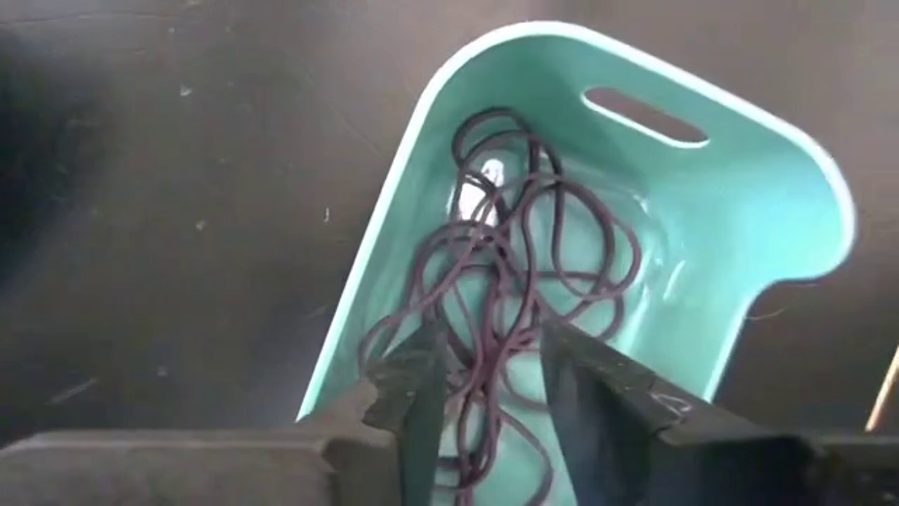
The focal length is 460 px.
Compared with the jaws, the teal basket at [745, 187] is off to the right.
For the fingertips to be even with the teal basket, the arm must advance 2 cm.
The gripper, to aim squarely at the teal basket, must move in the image up.
